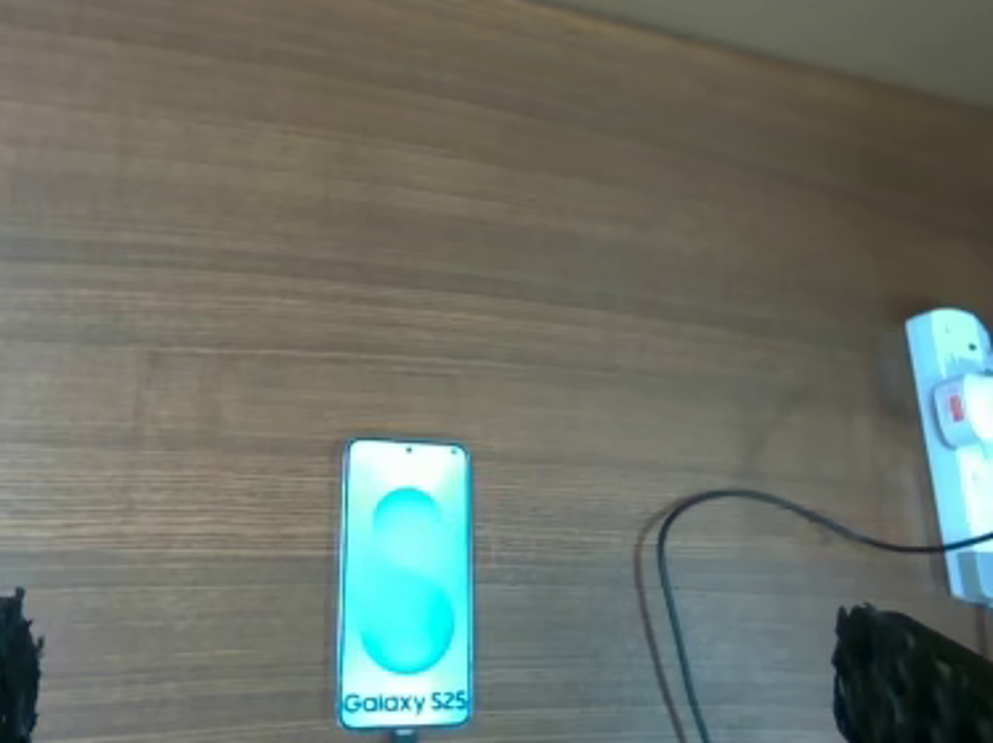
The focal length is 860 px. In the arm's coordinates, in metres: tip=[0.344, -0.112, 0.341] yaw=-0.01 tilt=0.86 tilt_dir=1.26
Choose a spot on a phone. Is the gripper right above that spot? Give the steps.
Phone: at (407, 526)
Where the gripper would land: (202, 654)
Offset right in the picture ≈ 0.099 m
Offset up in the picture ≈ 0.066 m
Picture right, in the arm's axes = (cos(yaw), sin(yaw)) = (cos(-0.01), sin(-0.01)) = (1.000, -0.010)
Picture up, in the arm's axes = (-sin(yaw), cos(yaw)) = (0.010, 1.000)
Move = offset right × picture right + offset up × picture up = 0.099 × (1.000, -0.010) + 0.066 × (0.010, 1.000) = (0.100, 0.065) m
Goal = tip + move = (0.344, -0.112) + (0.100, 0.065) = (0.444, -0.047) m
Length of the move = √(0.100² + 0.065²) = 0.119 m
Lined up (within 0.02 m)? 0.119 ≥ 0.02, so no
